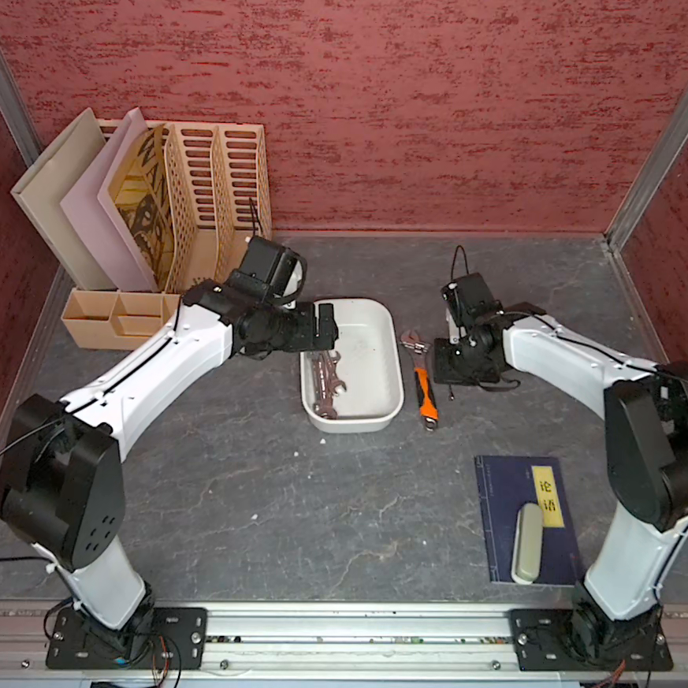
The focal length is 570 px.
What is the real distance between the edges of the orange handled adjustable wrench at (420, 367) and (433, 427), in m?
0.11
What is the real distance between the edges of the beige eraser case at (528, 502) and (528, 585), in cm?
11.1
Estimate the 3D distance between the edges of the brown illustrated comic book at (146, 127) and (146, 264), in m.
0.24
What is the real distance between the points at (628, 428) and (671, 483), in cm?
5.9
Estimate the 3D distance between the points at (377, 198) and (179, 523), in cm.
72.0
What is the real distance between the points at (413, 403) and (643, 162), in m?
0.67
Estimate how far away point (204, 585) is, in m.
0.80
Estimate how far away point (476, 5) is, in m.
0.88
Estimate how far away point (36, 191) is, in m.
0.88
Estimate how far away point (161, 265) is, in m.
1.06
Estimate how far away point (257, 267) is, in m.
0.68
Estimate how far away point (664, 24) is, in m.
0.92
